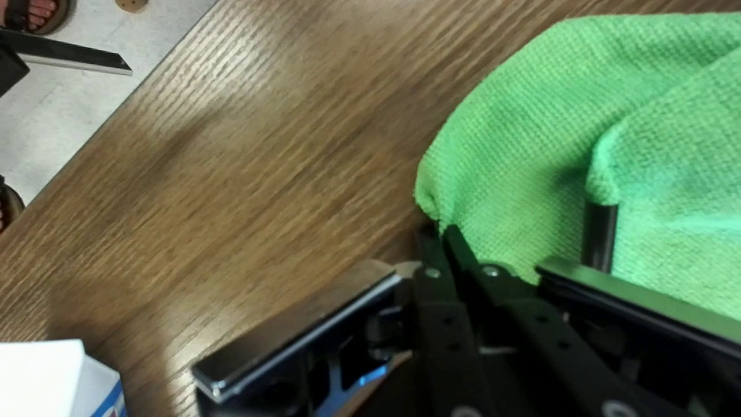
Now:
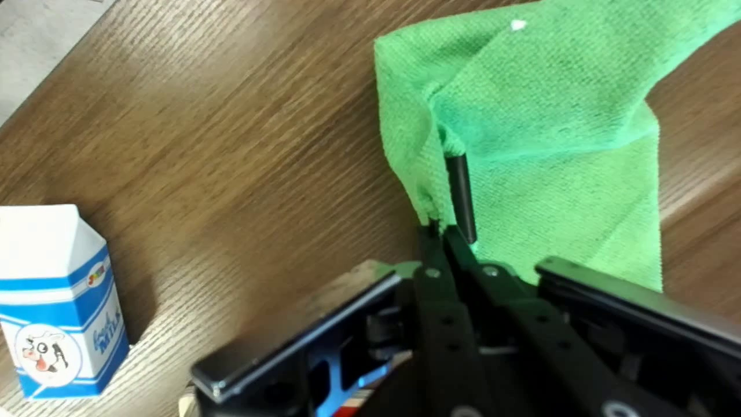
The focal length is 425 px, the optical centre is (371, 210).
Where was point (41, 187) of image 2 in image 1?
[43, 309]
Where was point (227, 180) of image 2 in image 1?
[271, 297]
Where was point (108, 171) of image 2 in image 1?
[125, 288]
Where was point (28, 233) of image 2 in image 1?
[20, 376]
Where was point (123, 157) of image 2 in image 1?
[143, 271]
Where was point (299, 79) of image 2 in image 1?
[365, 172]
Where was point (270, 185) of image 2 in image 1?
hidden
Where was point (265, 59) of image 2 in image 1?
[322, 149]
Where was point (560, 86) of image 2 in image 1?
out of view
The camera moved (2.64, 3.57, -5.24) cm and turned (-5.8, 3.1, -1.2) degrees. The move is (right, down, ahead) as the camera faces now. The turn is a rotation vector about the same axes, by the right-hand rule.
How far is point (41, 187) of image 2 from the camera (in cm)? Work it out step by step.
Same point in image 1: (43, 309)
Lens distortion: small
With the camera's turn undone = (43, 309) rotated by (5.8, -3.1, 1.2) degrees = (9, 261)
Shift in y = 261 - 187 = 74 px
Pixels from centre = 261 - 210 = 51 px
Depth = (focal length × move down - pixels from centre × move ahead) / shift = (425 × 3.57 - 51 × (-5.24)) / 74 = (1517.25 - (-267.24)) / 74 = 1784.49 / 74 = 24.1 cm
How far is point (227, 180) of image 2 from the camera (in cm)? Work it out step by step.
Same point in image 1: (271, 297)
Lens distortion: small
With the camera's turn undone = (271, 297) rotated by (5.8, -3.1, 1.2) degrees = (247, 252)
Shift in y = 252 - 180 = 72 px
Pixels from centre = 252 - 210 = 42 px
Depth = (focal length × move down - pixels from centre × move ahead) / shift = (425 × 3.57 - 42 × (-5.24)) / 72 = (1517.25 - (-220.08)) / 72 = 1737.33 / 72 = 24.1 cm
